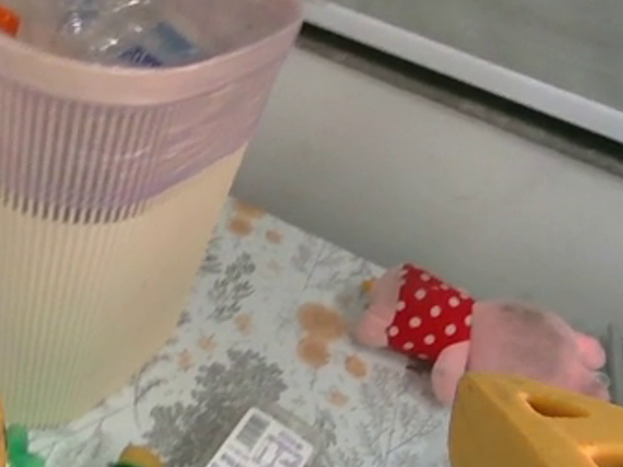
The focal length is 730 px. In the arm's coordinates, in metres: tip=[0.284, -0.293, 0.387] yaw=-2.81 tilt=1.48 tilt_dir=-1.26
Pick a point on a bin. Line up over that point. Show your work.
Bin: at (54, 188)
Going straight down, the gripper lands: below the picture
Offset right in the picture ≈ -0.058 m
Offset up in the picture ≈ 0.258 m
Picture right, in the arm's axes = (cos(yaw), sin(yaw)) = (cos(-2.81), sin(-2.81)) = (-0.946, -0.326)
Picture up, in the arm's axes = (-sin(yaw), cos(yaw)) = (0.326, -0.946)
Move = offset right × picture right + offset up × picture up = -0.058 × (-0.946, -0.326) + 0.258 × (0.326, -0.946) = (0.139, -0.225) m
Goal = tip + move = (0.284, -0.293) + (0.139, -0.225) = (0.423, -0.518) m
Length of the move = √(0.139² + (-0.225)²) = 0.264 m
Lined up before moving (within 0.02 m)? 0.264 ≥ 0.02, so no
